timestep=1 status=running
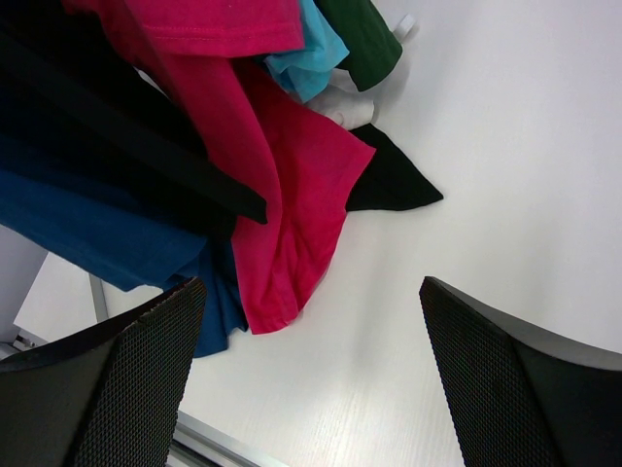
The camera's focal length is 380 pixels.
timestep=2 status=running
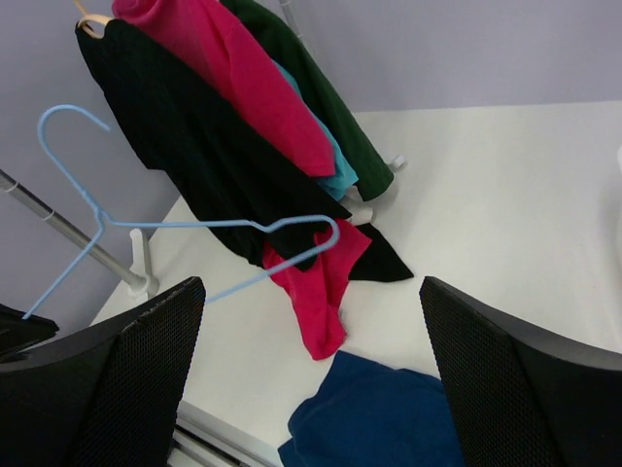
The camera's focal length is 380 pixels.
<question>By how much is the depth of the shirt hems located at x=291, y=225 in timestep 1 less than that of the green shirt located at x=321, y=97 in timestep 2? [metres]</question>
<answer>0.087 metres</answer>
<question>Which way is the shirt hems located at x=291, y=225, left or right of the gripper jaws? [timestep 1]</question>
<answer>Left</answer>
